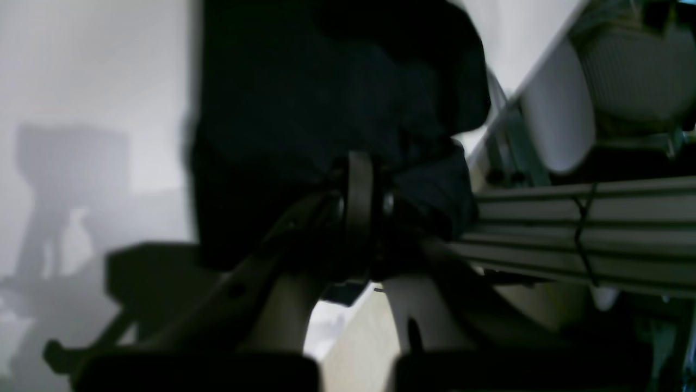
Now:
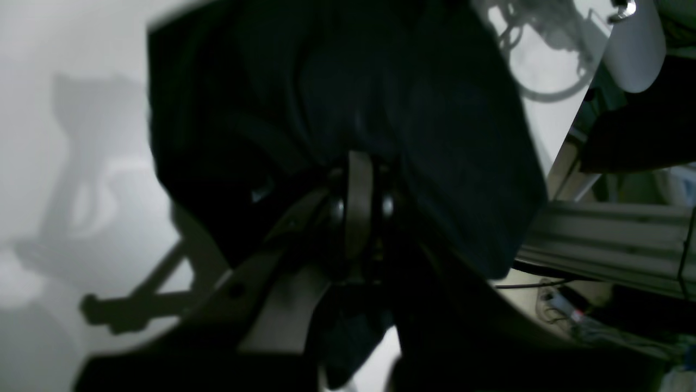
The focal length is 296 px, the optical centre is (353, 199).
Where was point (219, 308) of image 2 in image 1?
on the gripper
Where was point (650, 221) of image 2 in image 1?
[547, 197]
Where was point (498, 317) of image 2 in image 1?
on the gripper
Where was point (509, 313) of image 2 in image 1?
on the gripper
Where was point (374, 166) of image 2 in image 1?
on the gripper
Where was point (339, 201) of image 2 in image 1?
on the gripper
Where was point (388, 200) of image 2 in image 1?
on the gripper
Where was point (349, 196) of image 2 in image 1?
on the gripper
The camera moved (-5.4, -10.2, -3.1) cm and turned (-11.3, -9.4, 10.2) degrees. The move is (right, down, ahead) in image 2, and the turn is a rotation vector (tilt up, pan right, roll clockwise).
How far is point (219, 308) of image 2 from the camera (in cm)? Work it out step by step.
Match in image 1: it moves with the camera, so can't triangulate
Depth ≈ 5.8 cm
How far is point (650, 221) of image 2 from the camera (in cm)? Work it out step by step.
Match in image 1: (547, 197)
Lens distortion: small
Without the rotation = (547, 197) rotated by (11.3, 9.4, -10.2) degrees = (625, 88)
Disparity in y = 88 - 221 = -133 px
Pixels from centre = 88 - 199 = -111 px
Depth = (focal length × move down - pixels from centre × move ahead) / disparity = (296 × (-10.2) - (-111) × (-3.1)) / (-133) = (-3019.2 - 344.1) / (-133) = -3363.3 / (-133) = 25.3 cm
